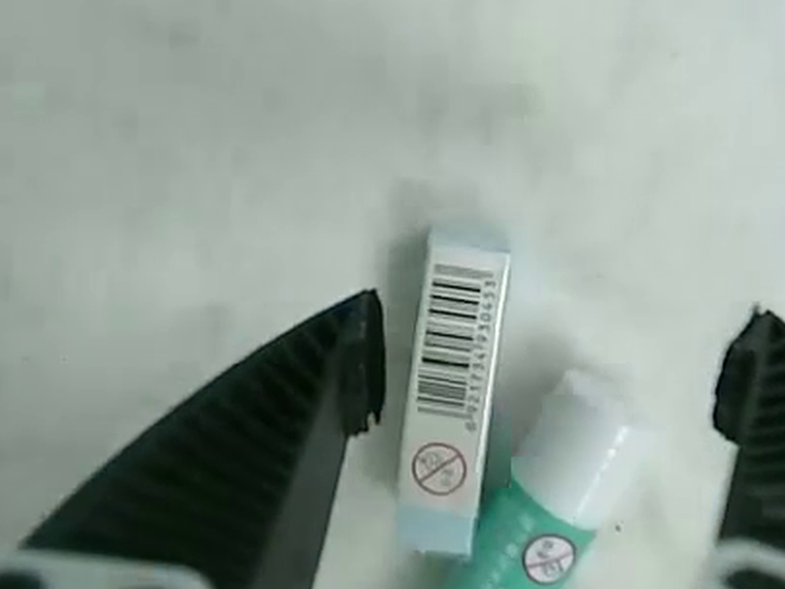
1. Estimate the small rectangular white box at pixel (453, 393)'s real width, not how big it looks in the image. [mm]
16 mm
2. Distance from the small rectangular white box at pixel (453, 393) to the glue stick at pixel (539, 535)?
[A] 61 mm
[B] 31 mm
B
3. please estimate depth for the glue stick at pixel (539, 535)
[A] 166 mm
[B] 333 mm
A
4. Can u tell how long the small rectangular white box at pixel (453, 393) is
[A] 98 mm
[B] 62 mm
B
